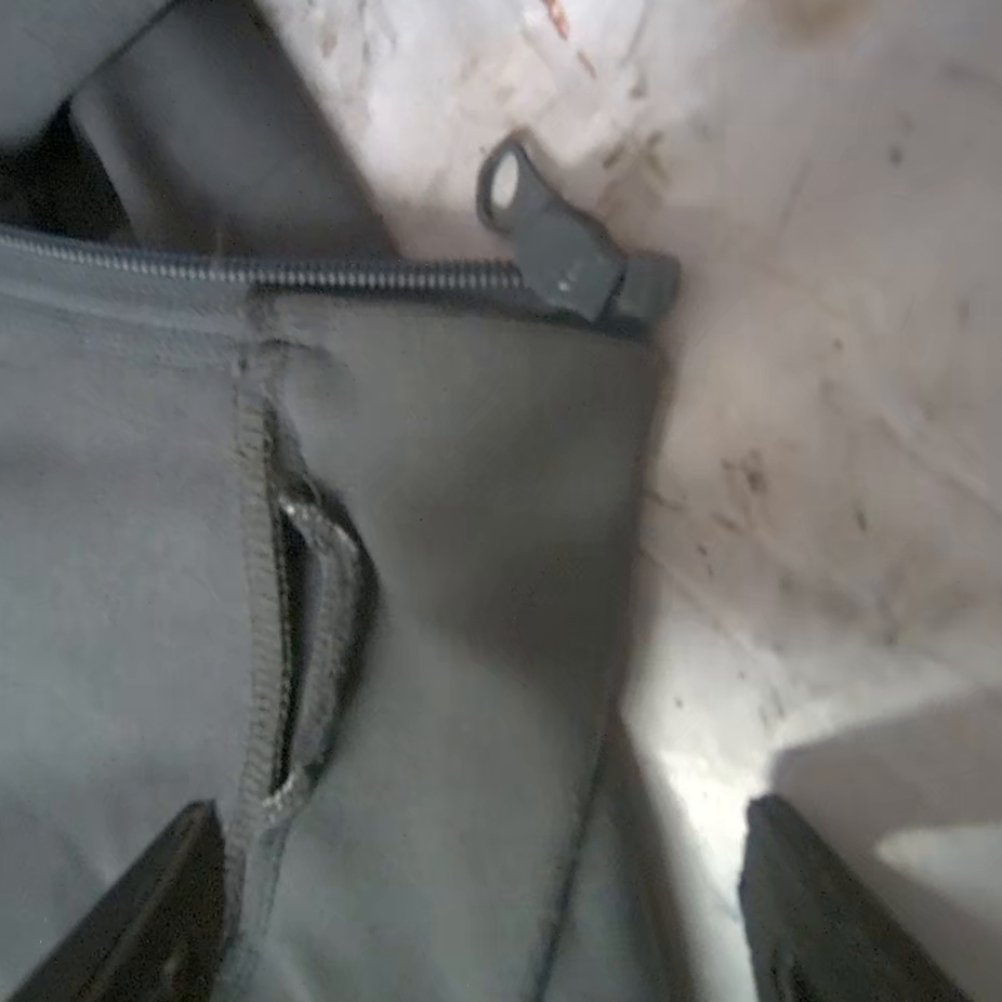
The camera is 8.9 centimeters above the table.
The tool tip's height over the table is 2.4 centimeters.
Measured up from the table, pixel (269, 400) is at 2.0 centimeters.
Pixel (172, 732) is 2.6 centimeters above the table.
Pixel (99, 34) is 2.2 centimeters above the table.
